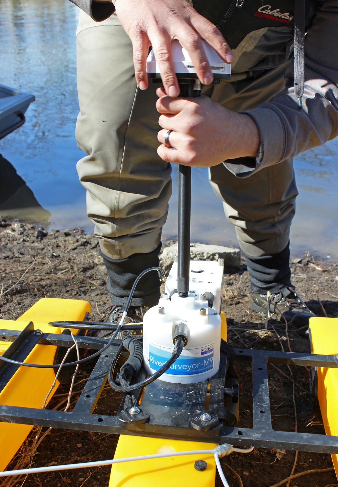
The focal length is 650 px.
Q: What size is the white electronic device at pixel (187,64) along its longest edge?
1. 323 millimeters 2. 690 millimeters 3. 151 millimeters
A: 3
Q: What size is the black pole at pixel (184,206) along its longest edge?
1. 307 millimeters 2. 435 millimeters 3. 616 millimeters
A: 2
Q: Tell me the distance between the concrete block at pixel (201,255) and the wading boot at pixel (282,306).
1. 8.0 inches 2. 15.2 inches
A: 2
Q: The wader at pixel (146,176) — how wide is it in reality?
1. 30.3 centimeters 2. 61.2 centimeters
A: 2
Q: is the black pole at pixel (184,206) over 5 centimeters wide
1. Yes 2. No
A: 2
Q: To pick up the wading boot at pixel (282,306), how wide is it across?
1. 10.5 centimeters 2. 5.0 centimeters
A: 1
